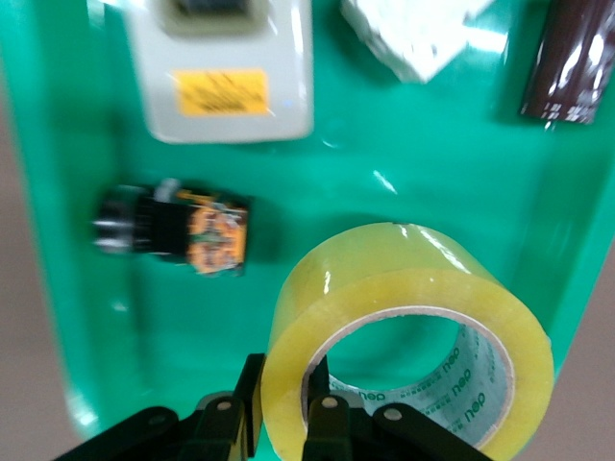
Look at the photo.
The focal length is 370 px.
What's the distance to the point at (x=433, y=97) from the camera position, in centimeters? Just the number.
17.4
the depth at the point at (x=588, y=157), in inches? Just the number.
6.6
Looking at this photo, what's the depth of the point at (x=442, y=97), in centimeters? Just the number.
17.4
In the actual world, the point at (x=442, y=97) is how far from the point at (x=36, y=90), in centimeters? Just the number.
17.1
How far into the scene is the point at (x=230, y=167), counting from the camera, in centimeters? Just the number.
18.3
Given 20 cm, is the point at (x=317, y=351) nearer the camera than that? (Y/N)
Y
